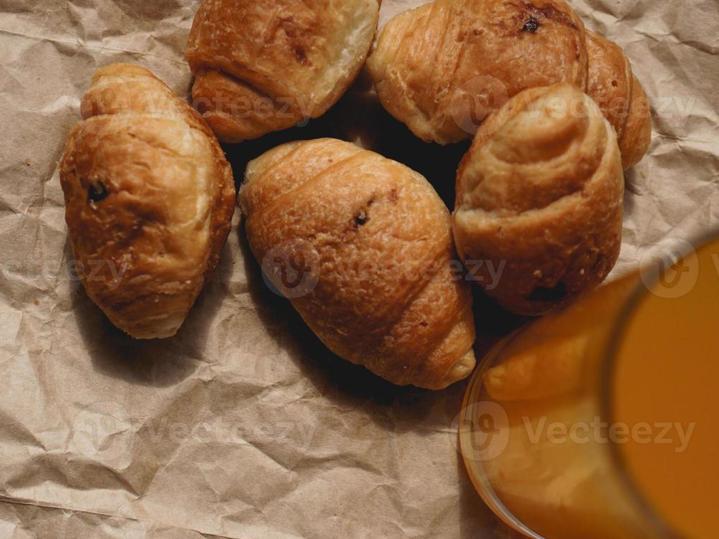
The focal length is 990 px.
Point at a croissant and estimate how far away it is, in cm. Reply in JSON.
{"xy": [499, 65], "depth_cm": 29.2}
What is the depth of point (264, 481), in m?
0.319
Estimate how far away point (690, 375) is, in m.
0.242
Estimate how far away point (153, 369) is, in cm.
32.1
